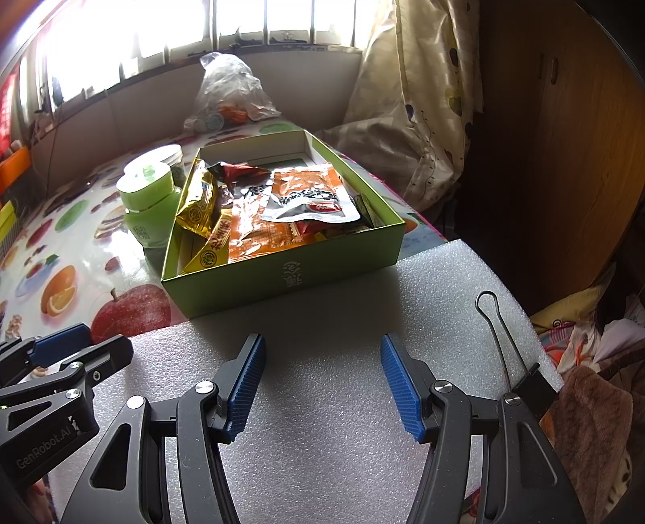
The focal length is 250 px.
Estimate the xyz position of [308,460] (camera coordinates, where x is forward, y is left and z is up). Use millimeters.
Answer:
(86, 6, -81)

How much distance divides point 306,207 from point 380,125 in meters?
0.556

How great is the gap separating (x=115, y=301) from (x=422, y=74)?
0.720 meters

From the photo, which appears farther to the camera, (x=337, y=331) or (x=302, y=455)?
(x=337, y=331)

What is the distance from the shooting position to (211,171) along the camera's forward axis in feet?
0.666

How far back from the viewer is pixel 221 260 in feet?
0.495

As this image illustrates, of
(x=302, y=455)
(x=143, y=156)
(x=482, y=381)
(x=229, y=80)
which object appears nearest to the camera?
(x=302, y=455)

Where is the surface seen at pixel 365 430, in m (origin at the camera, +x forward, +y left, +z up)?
(0.096, -0.020, -0.071)

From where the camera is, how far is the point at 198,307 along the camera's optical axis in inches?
5.29

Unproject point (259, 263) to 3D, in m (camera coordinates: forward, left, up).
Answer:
(0.127, 0.032, 0.006)

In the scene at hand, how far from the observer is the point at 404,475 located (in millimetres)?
79

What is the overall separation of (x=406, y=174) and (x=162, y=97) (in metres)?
0.685

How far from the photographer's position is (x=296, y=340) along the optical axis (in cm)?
12.9

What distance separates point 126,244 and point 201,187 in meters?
0.103

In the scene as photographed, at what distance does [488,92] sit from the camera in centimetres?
44.0

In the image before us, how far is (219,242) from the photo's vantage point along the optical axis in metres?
0.153

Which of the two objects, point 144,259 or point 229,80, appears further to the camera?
point 229,80

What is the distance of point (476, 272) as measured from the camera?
0.158 meters

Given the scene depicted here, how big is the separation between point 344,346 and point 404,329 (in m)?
0.036

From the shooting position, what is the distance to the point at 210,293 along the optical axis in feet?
0.428

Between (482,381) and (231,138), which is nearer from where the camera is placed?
(482,381)

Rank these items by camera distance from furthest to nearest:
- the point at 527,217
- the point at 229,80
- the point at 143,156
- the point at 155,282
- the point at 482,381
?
1. the point at 527,217
2. the point at 229,80
3. the point at 143,156
4. the point at 155,282
5. the point at 482,381

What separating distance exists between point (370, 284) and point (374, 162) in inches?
20.55
